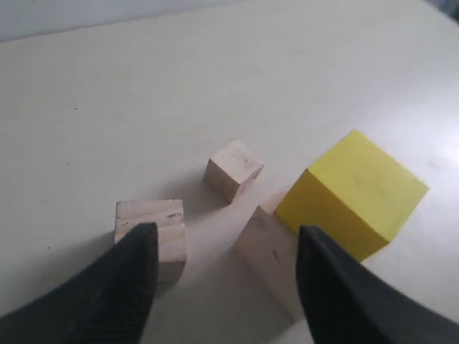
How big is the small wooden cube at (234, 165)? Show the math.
True size ≈ 5.0 cm
Endpoints: (214, 189), (249, 150)
Size in the image = sqrt((249 - 214)^2 + (189 - 150)^2) = 52 px
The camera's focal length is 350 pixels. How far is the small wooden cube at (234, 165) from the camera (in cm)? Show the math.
Distance from the camera = focal length * true size / size in the image = 350 * 5.0 / 52 = 33.7 cm
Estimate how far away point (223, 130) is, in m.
0.398
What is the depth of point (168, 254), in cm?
25.3
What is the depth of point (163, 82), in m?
0.421
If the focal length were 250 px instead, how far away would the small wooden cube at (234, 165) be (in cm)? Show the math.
Distance from the camera = focal length * true size / size in the image = 250 * 5.0 / 52 = 24.0 cm
